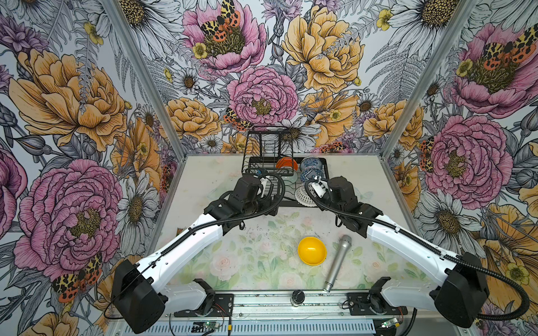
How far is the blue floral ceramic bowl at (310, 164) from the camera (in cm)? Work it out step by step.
True size ≈ 11.4 cm
Edge pixels: (299, 165), (321, 162)
Size in the image = sqrt((321 - 299)^2 + (165 - 162)^2) = 22 px
Focal length ≈ 210 px
Depth = focal length * true size / size in the image = 210 * 11.4 / 22 = 108.8 cm
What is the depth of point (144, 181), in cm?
91.8
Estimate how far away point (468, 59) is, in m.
0.744
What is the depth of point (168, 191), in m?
1.131
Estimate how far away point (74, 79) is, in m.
0.591
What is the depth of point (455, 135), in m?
0.793
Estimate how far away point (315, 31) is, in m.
0.809
